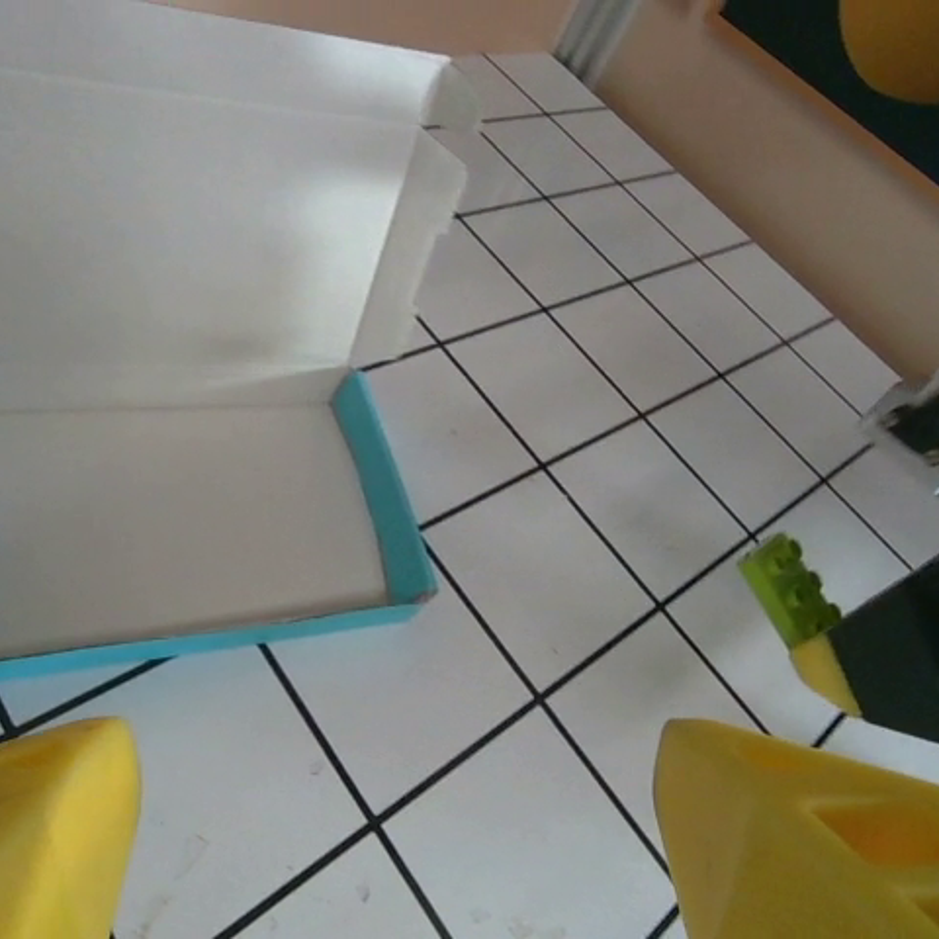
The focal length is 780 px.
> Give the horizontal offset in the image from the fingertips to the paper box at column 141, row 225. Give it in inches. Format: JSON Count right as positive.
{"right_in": -3.9}
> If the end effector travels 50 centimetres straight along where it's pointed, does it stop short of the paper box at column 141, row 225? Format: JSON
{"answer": false}
